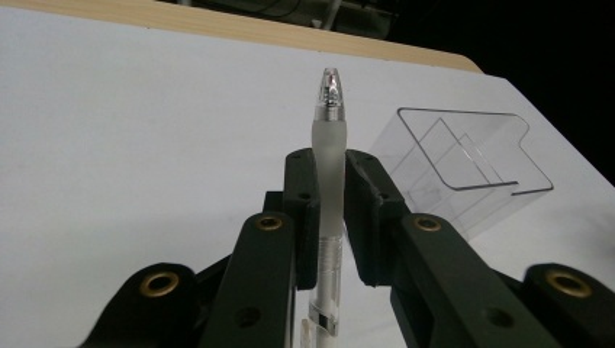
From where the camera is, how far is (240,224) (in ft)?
0.724

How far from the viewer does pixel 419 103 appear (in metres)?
0.405

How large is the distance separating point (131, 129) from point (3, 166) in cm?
7.6

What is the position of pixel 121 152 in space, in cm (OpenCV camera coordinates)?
(-13.3, -1.5, 22.4)

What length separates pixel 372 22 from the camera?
2.087 metres

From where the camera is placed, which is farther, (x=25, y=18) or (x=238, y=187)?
(x=25, y=18)

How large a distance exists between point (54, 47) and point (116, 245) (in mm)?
199

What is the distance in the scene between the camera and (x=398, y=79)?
42.6 centimetres

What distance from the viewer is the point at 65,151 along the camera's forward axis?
0.212 meters

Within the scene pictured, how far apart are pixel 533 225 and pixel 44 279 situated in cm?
41.8

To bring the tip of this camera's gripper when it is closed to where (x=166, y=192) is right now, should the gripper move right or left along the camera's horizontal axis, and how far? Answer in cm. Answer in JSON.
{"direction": "left", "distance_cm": 10.7}

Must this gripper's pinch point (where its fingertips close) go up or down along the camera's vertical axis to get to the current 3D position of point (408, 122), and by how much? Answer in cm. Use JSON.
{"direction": "up", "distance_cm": 4.0}

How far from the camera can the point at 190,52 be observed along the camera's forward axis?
318mm

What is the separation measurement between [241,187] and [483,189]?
0.161 meters

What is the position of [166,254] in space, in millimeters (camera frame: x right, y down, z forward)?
(-87, 49, 192)

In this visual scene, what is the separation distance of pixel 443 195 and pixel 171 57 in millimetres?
275

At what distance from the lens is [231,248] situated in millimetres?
208

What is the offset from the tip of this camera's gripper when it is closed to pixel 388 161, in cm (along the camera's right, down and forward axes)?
(4.2, -1.6, 9.0)

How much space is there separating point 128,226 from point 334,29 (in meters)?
1.878

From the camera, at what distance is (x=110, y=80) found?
0.861 ft

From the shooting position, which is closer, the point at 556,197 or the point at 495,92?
the point at 556,197

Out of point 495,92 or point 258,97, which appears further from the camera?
point 495,92

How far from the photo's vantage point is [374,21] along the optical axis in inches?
83.33

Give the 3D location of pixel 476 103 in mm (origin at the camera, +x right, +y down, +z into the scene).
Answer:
(250, -105, 463)

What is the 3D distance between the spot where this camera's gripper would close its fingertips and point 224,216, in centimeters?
12.8

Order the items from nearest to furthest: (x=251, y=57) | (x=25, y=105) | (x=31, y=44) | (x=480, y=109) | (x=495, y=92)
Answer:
(x=25, y=105) → (x=31, y=44) → (x=251, y=57) → (x=480, y=109) → (x=495, y=92)

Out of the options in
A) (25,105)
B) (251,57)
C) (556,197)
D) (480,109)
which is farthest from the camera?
(480,109)
